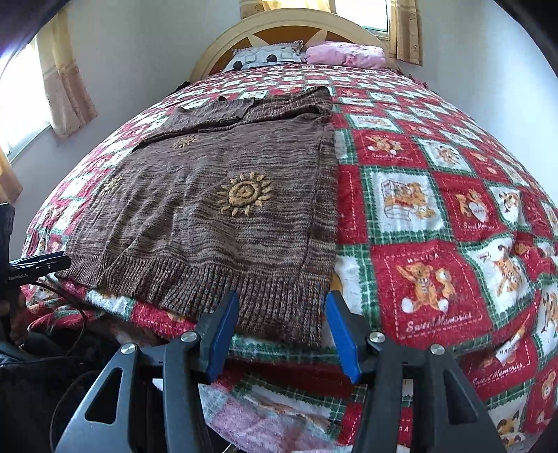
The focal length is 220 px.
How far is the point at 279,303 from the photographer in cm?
13.2

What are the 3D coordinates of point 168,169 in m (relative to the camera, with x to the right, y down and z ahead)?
(-0.161, -0.101, 0.265)

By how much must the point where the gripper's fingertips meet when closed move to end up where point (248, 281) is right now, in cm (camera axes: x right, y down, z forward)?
(-2.3, -0.8, 1.6)

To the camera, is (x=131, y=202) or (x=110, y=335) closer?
(x=110, y=335)

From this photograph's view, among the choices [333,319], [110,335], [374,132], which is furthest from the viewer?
[374,132]

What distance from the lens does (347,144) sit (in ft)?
0.774

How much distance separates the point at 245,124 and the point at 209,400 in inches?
14.95

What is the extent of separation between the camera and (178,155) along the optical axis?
29.3cm

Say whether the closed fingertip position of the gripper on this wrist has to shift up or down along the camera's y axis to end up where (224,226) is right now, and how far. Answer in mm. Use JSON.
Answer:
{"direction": "up", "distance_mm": 48}

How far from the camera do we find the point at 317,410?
0.441ft

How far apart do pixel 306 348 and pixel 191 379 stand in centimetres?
8.0

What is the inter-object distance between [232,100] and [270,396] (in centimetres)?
54.2

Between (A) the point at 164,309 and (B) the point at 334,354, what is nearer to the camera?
(B) the point at 334,354

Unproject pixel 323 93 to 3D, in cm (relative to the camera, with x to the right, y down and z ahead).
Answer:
(8.9, -31.0, 36.8)

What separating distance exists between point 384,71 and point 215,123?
1.344 meters

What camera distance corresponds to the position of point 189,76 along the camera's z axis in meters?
1.494

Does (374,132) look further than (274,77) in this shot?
No

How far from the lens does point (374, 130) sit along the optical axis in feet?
0.856

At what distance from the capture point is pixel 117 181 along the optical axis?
28.0 cm

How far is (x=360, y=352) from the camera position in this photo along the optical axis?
0.220 ft

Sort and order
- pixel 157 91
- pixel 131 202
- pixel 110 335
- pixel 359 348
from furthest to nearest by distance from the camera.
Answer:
1. pixel 157 91
2. pixel 131 202
3. pixel 110 335
4. pixel 359 348

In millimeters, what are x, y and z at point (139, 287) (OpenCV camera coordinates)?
(-119, 40, 149)

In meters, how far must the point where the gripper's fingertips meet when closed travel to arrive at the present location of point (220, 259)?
0.056

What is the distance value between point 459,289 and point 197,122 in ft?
1.603

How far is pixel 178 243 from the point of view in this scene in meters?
0.182

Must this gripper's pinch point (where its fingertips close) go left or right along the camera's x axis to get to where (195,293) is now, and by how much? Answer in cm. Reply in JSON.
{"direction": "left", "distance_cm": 6.2}

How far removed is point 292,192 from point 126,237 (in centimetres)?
18.8
